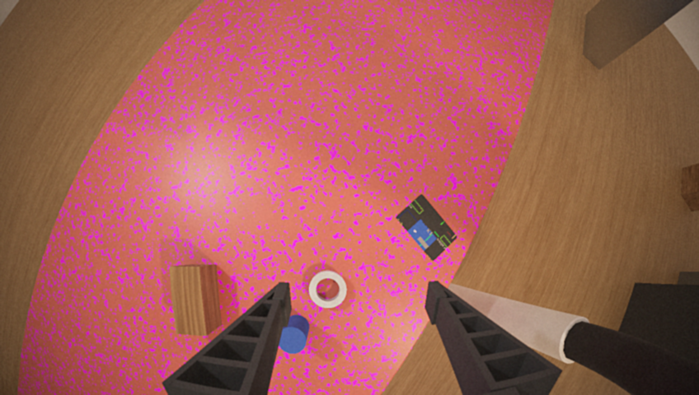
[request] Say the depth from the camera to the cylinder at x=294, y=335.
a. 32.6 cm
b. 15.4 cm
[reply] a.
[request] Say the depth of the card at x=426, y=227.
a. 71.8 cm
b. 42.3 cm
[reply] b.
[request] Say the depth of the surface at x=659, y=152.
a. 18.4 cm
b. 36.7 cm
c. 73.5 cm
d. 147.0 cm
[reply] d.
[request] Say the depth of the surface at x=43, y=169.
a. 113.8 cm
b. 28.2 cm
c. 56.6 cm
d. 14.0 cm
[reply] a.
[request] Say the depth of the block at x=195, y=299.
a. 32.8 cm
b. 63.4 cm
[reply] a.
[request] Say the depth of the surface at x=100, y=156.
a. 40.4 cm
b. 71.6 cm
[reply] a.
